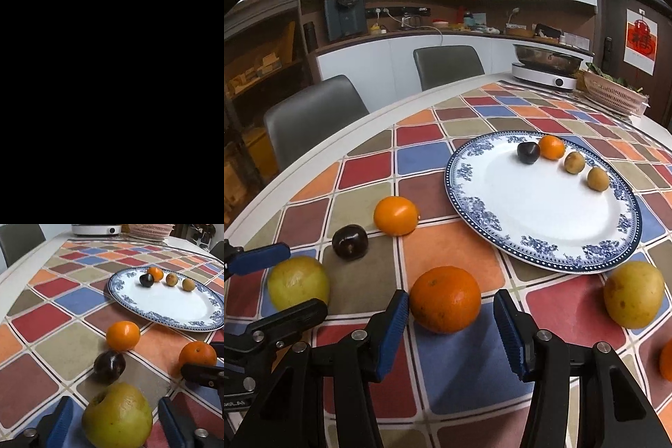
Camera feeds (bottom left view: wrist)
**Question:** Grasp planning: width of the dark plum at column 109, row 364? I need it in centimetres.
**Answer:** About 2.8cm

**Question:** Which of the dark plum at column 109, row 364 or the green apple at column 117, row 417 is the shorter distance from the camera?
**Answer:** The green apple

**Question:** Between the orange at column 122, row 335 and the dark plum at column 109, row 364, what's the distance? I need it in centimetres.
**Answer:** About 3.9cm

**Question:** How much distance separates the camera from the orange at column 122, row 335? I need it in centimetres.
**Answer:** About 17.1cm

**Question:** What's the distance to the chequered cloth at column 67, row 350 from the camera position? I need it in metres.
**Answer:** About 0.184m

